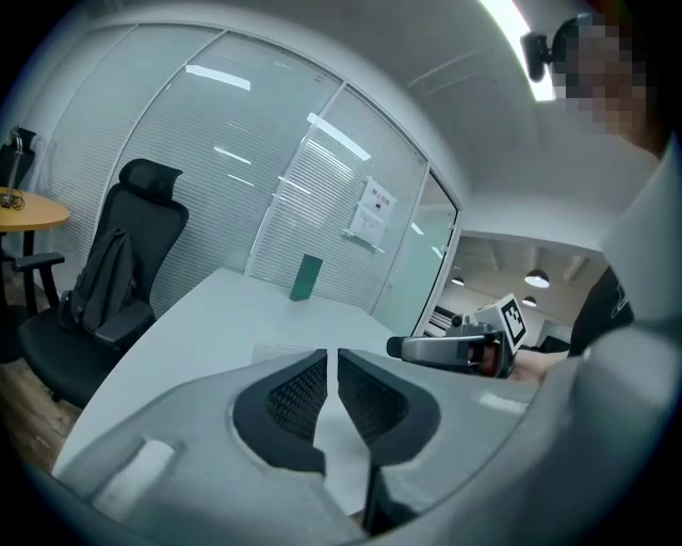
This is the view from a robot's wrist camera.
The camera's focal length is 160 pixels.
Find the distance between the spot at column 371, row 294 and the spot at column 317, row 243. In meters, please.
0.669 metres.
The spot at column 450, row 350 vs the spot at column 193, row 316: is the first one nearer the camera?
Yes.
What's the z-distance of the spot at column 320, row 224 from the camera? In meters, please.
1.051 metres.
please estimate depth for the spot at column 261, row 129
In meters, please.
0.745 metres.
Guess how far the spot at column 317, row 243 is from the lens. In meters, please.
1.070 metres.
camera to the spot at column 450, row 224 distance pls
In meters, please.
1.909 metres.
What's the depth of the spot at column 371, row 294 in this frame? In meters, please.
1.391 metres.
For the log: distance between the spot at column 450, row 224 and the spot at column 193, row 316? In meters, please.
2.602 metres.
